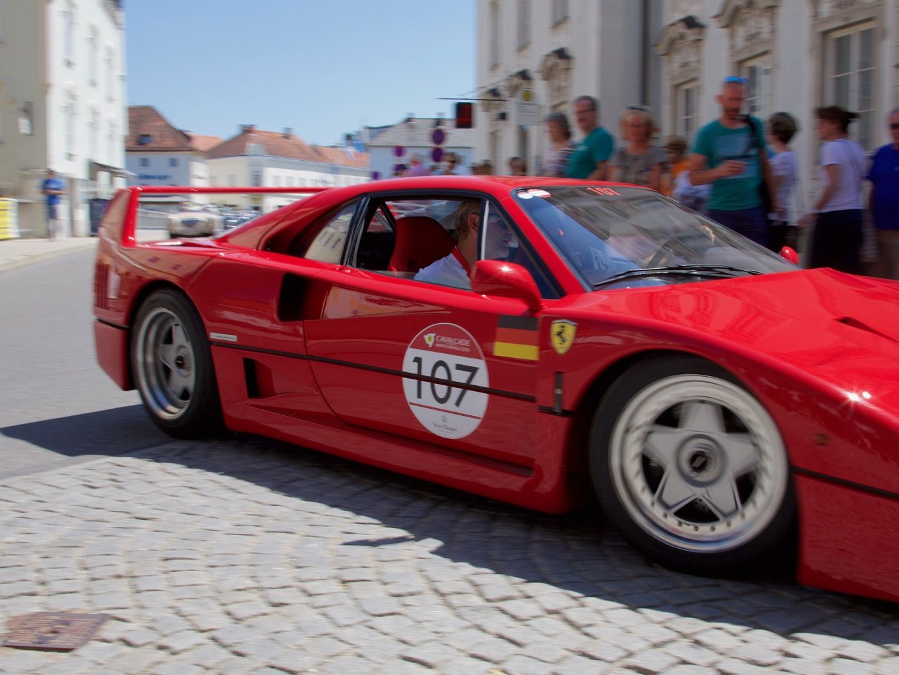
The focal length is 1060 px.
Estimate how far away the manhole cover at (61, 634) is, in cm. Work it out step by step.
Edges: (7, 624), (98, 629)
Physical size ≈ 23.1 cm
Size in pixels = √((98 - 7)² + (629 - 624)²) = 91 px
Distance = focal length × physical size / size in pixels = 1060 × 23.1 / 91 = 269.1 cm
